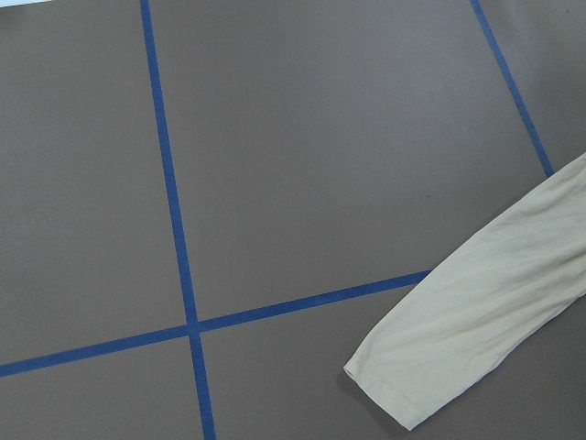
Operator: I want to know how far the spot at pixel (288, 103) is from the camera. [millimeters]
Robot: 470 mm
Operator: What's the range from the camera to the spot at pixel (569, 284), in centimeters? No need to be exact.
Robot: 42 cm
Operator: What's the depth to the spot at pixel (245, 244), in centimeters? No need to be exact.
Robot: 42 cm
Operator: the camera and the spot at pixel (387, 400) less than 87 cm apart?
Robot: yes
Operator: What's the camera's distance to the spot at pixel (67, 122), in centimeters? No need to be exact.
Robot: 44 cm
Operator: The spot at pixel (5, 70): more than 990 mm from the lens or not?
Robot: no
